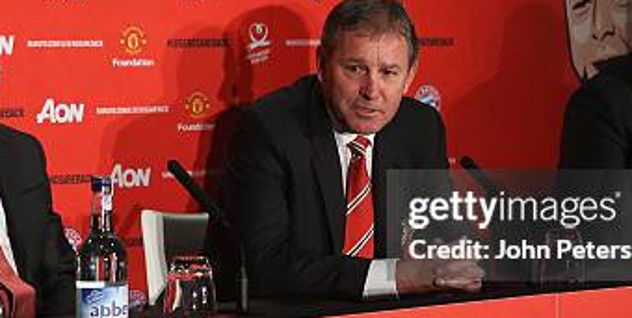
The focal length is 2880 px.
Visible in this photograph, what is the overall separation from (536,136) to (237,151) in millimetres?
3455

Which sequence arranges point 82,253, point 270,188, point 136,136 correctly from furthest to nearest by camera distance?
point 136,136 → point 270,188 → point 82,253

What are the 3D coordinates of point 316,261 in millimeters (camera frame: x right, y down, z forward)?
(2, 218, 6136)

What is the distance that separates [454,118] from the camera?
32.1 feet

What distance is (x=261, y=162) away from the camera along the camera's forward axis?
21.9ft

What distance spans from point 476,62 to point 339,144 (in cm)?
292

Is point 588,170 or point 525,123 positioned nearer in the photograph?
point 588,170

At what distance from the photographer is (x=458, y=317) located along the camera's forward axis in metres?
5.04

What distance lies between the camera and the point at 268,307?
5.25m

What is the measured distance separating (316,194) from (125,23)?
1.86 metres

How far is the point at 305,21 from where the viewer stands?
9129 mm

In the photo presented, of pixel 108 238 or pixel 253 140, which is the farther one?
pixel 253 140

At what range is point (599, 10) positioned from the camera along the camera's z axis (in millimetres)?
10241

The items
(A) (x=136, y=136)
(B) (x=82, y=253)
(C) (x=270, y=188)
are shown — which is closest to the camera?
(B) (x=82, y=253)

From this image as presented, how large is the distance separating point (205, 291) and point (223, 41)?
3665mm

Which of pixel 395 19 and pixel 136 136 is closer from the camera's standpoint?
pixel 395 19

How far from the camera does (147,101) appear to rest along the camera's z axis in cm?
863

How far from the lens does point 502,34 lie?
392 inches

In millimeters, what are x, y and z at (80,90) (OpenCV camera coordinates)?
(-682, -199, 8351)

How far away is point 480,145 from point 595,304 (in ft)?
15.3

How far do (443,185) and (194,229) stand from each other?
105 centimetres

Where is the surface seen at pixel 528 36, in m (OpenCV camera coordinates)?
(0.74, -0.43, 10.04)

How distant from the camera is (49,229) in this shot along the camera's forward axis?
23.2 feet
